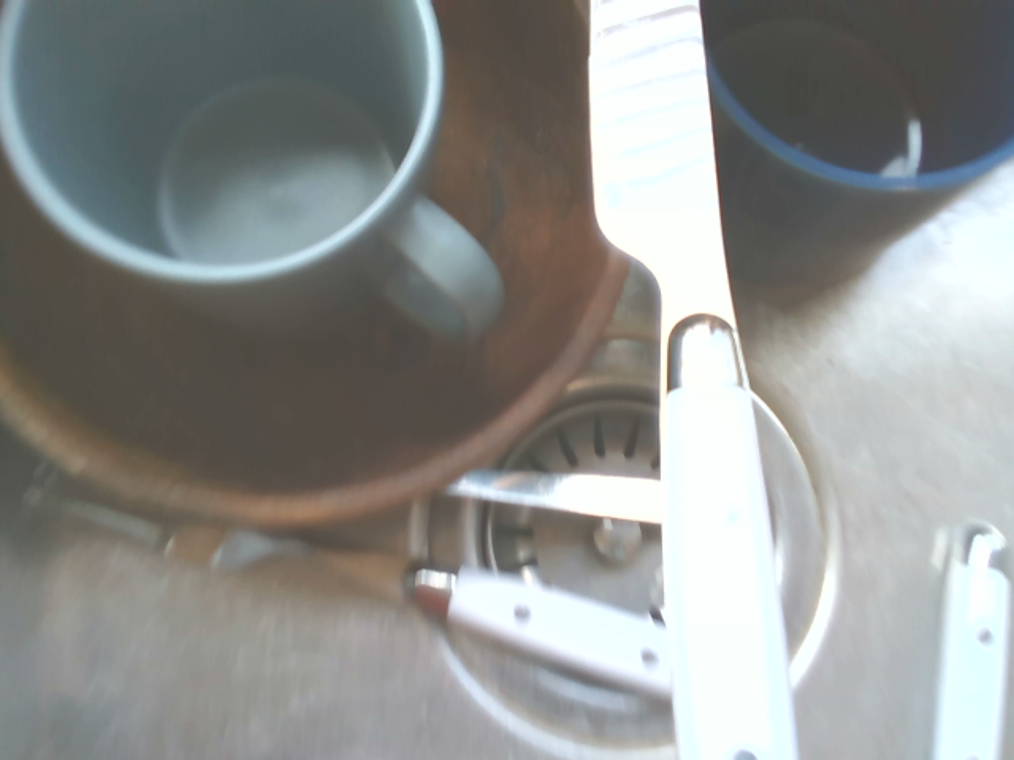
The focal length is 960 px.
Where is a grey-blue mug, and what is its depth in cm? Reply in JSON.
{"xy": [254, 174], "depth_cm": 26.5}
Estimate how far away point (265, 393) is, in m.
0.270
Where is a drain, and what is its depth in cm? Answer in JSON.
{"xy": [617, 531], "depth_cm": 27.9}
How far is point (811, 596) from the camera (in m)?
0.270
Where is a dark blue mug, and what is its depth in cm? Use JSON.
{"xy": [842, 174], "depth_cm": 19.6}
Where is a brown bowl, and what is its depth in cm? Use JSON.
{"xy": [319, 418], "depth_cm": 26.9}
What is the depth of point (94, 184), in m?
0.222
